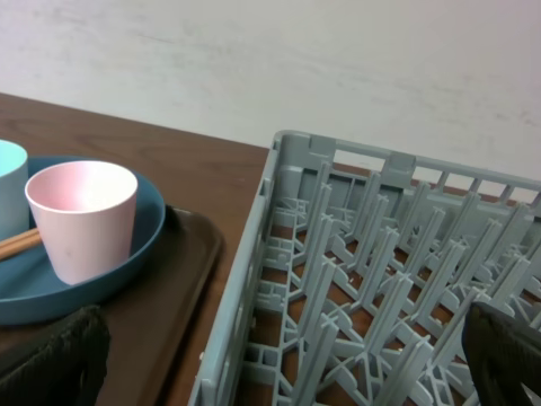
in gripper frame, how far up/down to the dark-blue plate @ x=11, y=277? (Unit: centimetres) Down 10.3cm
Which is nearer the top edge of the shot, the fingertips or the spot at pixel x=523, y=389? The fingertips
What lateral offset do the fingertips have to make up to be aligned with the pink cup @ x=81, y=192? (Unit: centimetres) Left 16.4cm
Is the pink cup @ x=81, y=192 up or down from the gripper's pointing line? Down
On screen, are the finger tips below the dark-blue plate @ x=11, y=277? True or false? True
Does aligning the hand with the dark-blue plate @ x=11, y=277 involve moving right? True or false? False
